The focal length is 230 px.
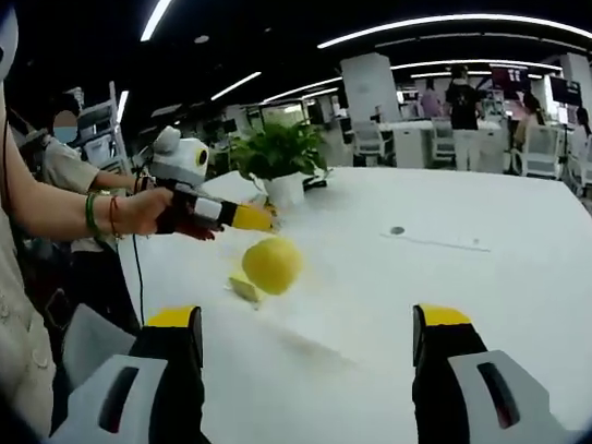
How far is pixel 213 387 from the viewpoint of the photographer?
0.887ft

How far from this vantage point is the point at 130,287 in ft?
1.85

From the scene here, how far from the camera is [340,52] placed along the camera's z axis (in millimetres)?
4384

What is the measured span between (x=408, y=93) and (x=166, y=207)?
604.3 cm

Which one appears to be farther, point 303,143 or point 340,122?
point 340,122

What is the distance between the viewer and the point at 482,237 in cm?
42.3

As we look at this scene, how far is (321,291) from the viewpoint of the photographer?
43.6 cm

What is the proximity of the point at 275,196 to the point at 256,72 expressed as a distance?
5046mm

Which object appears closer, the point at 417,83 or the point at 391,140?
the point at 391,140

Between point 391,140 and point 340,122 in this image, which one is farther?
point 340,122

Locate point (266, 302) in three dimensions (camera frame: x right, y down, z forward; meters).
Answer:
(-0.060, 0.162, 0.440)

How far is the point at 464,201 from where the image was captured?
59.9cm

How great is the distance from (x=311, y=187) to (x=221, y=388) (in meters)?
0.88

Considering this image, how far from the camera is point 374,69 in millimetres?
4361

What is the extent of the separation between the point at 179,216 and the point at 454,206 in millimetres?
713

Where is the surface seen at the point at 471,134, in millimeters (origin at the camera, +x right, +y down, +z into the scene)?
(2037, -988, 1963)

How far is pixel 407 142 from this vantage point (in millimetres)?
2756
